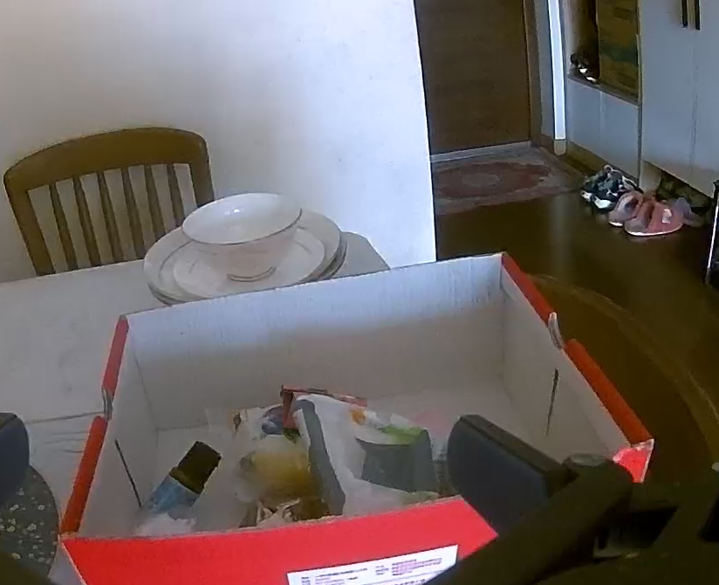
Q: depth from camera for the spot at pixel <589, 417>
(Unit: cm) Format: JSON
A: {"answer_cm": 34.0}
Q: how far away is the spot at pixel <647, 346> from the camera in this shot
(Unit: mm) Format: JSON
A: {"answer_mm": 474}
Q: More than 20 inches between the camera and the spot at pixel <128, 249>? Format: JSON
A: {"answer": true}
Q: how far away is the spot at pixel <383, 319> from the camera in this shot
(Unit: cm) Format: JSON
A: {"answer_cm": 47.3}
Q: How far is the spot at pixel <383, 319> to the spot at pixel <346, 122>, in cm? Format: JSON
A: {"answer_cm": 101.6}
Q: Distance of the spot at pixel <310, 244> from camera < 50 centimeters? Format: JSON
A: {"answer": false}
